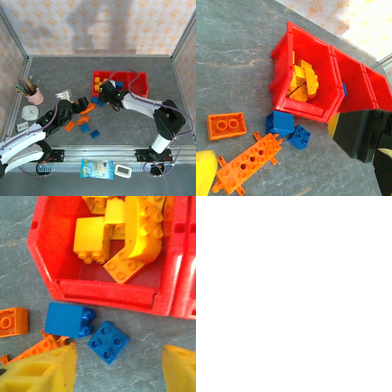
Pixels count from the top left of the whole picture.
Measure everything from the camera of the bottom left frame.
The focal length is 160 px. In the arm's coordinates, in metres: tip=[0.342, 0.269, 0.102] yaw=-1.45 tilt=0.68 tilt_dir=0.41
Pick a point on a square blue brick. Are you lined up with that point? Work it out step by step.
Square blue brick: pixel (108, 342)
Where the gripper would land, going straight down: (137, 339)
Error right in the picture ≈ -0.026 m
Error up in the picture ≈ -0.001 m
Picture right, in the arm's axes = (cos(yaw), sin(yaw)) = (cos(-1.45), sin(-1.45)) = (0.121, -0.993)
Picture up, in the arm's axes = (-sin(yaw), cos(yaw)) = (0.993, 0.121)
Move = error right · picture right + error up · picture up = -0.026 · (0.121, -0.993) + (-0.001) · (0.993, 0.121) = (-0.004, 0.026) m
Goal = tip + move = (0.342, 0.269) + (-0.004, 0.026) = (0.338, 0.295) m
Length of the move = √((-0.004)² + 0.026²) = 0.026 m
Lined up (within 0.02 m)? 0.026 ≥ 0.02, so no
